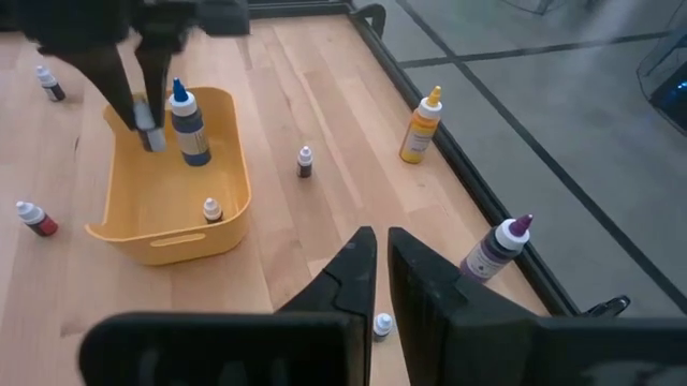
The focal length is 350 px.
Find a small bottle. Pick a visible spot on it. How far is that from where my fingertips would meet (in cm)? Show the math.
Where the fingertips would meet: pixel (375, 252), depth ≈ 10.9 cm
Small bottle: pixel (34, 218), depth ≈ 34.7 cm
Forward = object depth - fingertip depth = 34.7 - 10.9 = 23.8 cm
Right of the fingertips ≈ -31.9 cm
Down from the fingertips ≈ 0.7 cm
Total distance = sqrt(forward^2 + right^2 + down^2) = sqrt(23.8^2 + (-31.9)^2 + 0.7^2) = 39.8 cm
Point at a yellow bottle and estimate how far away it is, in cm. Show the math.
Position in the image: (425, 117)
Opposite edges: (410, 162), (436, 86)
Size in pixels = sqrt((436 - 410)^2 + (162 - 86)^2) = 80 px
Real size ≈ 11.1 cm
Depth = focal length * real size / size in pixels = 350 * 11.1 / 80 = 48.6 cm
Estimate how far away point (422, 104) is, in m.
0.440
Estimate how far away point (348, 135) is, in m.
0.521
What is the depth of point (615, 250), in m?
1.464
